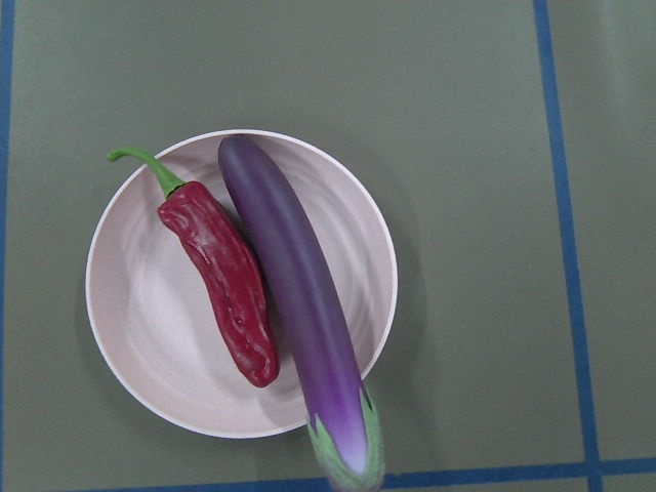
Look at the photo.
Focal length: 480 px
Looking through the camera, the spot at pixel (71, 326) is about 32.9 cm away.
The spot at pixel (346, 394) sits 26.6 cm from the camera.
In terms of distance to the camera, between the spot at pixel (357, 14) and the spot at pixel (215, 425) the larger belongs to the spot at pixel (357, 14).
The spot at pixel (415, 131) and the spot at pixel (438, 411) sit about 19.7 cm from each other.
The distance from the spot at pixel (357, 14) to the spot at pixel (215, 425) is 30.6 cm.
